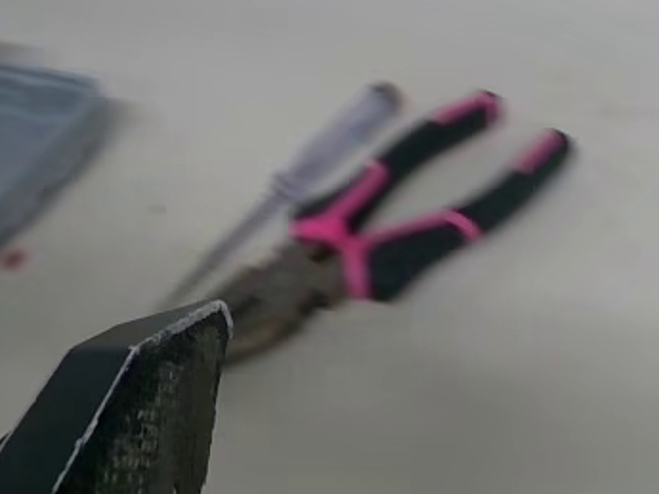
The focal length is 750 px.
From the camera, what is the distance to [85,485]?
6.3 cm

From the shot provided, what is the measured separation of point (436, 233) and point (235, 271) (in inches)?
2.67

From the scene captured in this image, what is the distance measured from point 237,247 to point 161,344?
0.616 ft

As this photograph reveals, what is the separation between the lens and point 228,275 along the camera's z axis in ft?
0.843

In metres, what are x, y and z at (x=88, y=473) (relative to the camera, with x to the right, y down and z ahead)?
(-0.020, 0.019, 0.063)

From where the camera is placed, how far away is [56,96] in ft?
1.093

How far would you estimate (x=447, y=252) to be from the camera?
0.242 metres

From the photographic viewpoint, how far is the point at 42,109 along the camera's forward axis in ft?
1.080

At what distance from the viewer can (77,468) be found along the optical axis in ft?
0.203

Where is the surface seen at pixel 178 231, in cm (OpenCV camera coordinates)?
(-5.3, -0.5, 27.5)

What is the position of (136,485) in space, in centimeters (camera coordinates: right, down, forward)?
(-1.8, 2.2, 7.1)

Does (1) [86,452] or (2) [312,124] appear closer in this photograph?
(1) [86,452]

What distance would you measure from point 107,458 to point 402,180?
0.208m

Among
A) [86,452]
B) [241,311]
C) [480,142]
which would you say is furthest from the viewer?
[480,142]

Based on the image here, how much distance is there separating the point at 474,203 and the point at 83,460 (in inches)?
7.86

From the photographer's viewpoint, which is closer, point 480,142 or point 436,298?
point 436,298

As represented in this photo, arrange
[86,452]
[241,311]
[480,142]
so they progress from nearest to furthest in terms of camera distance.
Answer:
[86,452], [241,311], [480,142]

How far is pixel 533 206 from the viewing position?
258 mm

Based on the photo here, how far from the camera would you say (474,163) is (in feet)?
0.918

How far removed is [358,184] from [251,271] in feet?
0.152

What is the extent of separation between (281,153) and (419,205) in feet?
0.213

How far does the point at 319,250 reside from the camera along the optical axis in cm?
24.0

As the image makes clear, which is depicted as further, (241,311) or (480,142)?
(480,142)
